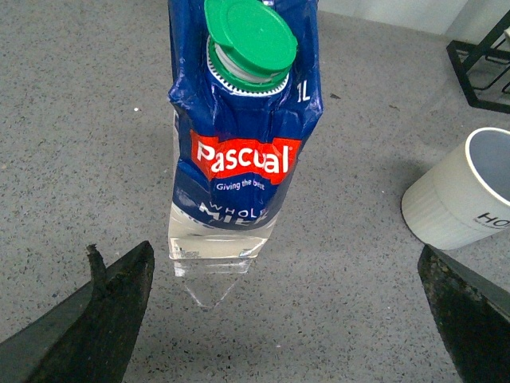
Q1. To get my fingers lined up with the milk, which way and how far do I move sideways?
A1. 0.015m left

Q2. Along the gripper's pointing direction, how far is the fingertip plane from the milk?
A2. 0.039m

